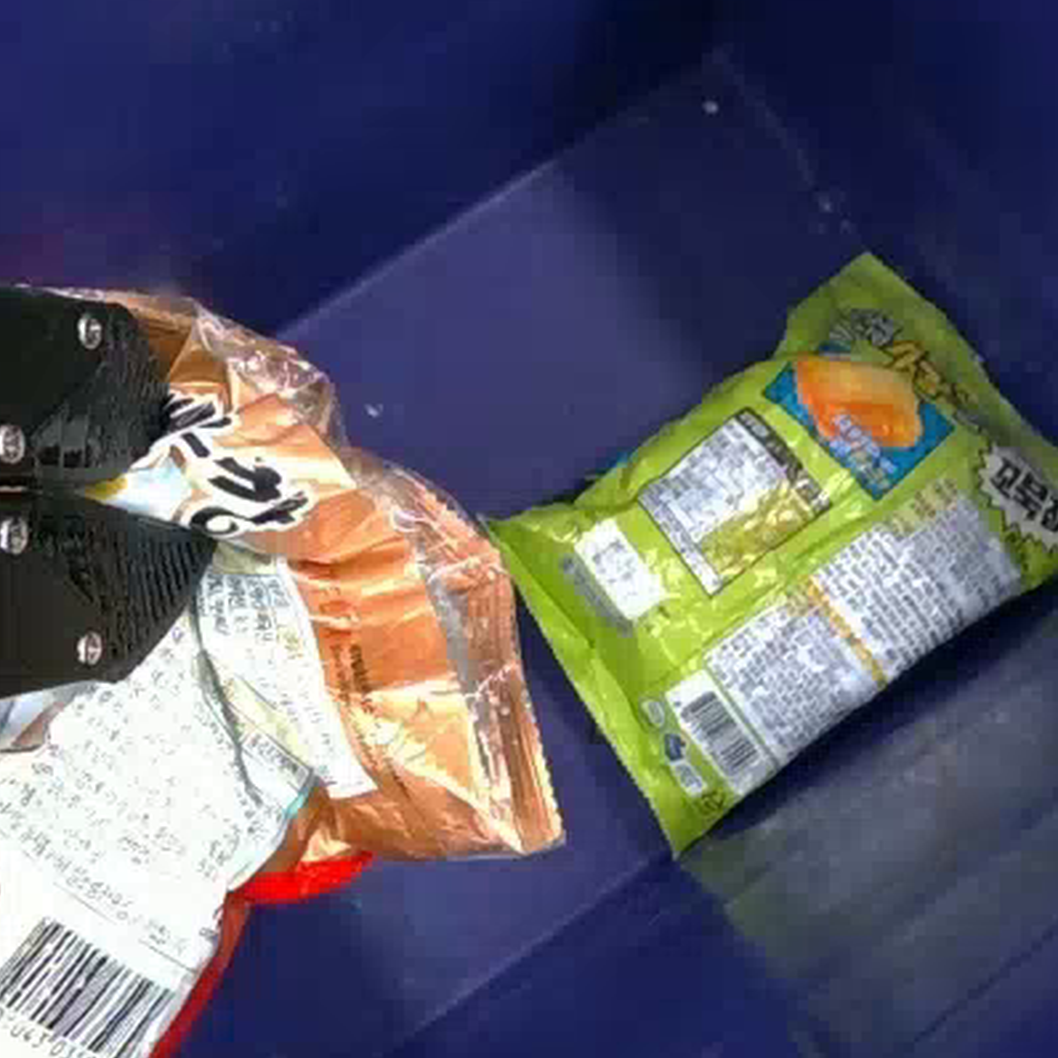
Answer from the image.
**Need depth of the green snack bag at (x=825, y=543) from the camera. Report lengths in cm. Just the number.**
25.9

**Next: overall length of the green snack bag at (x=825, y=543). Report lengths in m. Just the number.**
0.137

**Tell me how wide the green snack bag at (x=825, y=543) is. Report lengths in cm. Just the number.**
8.4

